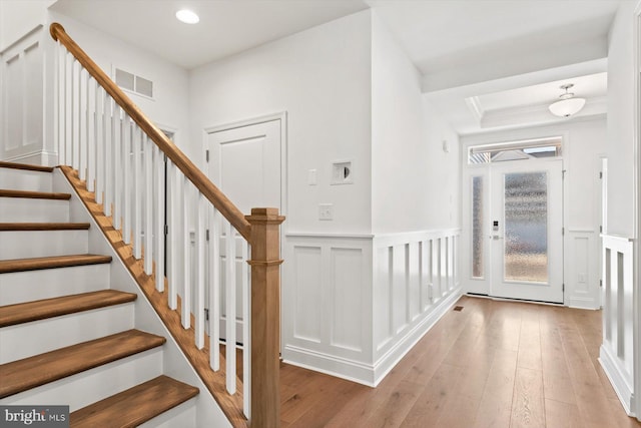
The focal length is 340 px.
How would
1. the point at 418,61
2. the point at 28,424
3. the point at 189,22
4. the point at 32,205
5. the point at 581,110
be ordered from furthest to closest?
the point at 581,110, the point at 418,61, the point at 189,22, the point at 32,205, the point at 28,424

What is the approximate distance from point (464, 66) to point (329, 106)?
1678mm

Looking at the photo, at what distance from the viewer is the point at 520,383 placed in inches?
97.2

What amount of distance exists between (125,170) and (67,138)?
3.18ft

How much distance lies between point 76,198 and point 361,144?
1.95m

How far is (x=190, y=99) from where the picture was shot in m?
3.60

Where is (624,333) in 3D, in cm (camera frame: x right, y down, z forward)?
(205, 80, 232)

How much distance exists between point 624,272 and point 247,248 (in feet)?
8.15

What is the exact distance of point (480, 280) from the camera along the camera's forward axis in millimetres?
5406

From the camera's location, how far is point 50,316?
5.00ft

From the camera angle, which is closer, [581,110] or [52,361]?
[52,361]

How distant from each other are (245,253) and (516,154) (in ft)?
16.5

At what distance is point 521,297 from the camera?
5066 mm

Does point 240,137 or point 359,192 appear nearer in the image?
point 359,192

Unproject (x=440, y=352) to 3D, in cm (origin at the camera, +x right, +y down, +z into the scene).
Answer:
(107, 123, 307)

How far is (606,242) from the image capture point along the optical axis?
2723 millimetres

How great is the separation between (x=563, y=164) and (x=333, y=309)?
165 inches

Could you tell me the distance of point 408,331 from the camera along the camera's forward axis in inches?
125

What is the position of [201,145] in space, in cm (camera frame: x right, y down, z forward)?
(-120, -69, 348)

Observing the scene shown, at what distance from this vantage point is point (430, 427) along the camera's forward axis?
194 cm

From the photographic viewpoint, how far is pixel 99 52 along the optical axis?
2928 mm

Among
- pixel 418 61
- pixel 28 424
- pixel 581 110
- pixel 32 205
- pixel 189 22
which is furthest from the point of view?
pixel 581 110

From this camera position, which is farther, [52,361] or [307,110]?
[307,110]
